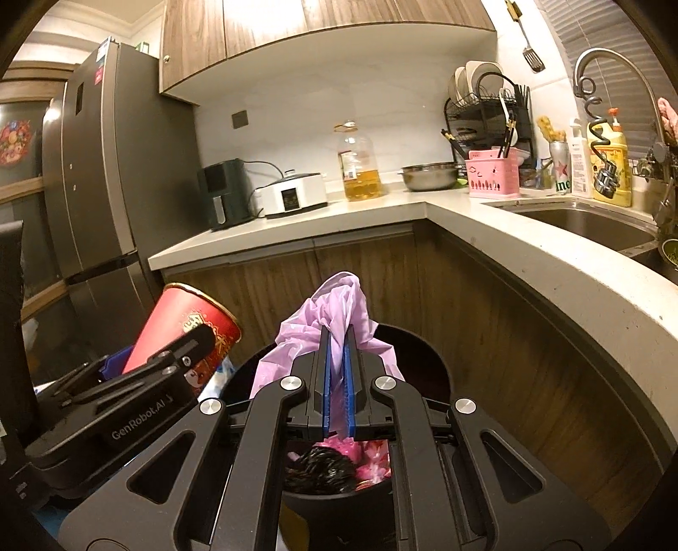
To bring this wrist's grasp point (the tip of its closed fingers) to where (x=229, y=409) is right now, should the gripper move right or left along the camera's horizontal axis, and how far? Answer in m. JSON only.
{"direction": "left", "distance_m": 0.037}

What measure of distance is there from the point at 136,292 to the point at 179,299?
0.825 meters

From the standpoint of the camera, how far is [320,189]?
994mm

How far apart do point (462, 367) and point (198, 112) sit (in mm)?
1677

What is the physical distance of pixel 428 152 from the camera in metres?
1.134

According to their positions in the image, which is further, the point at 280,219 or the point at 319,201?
the point at 319,201

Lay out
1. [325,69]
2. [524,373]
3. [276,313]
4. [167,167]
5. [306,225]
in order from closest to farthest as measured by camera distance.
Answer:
[524,373], [306,225], [276,313], [167,167], [325,69]

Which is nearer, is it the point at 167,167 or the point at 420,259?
the point at 420,259

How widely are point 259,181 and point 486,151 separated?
1.041 m

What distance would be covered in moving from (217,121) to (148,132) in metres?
0.458

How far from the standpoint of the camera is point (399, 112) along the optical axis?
1.076m

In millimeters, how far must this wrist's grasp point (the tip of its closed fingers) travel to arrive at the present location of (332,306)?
18

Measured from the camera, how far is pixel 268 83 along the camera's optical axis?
1051 millimetres

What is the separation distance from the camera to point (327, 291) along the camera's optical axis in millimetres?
147

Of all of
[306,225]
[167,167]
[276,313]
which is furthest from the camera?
[167,167]

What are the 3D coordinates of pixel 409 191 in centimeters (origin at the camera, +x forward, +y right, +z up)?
(108.6, 32.9, 34.8)

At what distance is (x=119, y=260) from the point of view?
675 millimetres

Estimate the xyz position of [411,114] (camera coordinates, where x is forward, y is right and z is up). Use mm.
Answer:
(1074, 375, 771)

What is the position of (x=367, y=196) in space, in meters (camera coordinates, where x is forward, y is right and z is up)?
(1.014, 0.127, 0.299)

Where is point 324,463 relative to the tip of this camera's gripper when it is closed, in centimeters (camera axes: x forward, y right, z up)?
(14.5, -1.6, -22.4)

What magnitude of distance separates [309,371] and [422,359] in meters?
0.205

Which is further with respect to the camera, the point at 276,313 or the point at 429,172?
the point at 429,172

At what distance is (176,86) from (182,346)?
4.087 ft

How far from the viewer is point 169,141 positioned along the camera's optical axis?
0.909 metres

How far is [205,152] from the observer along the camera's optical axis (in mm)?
1185

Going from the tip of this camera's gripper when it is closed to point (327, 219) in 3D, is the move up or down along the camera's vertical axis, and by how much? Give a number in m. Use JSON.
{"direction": "up", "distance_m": 0.177}

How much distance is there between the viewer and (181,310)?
0.148 meters
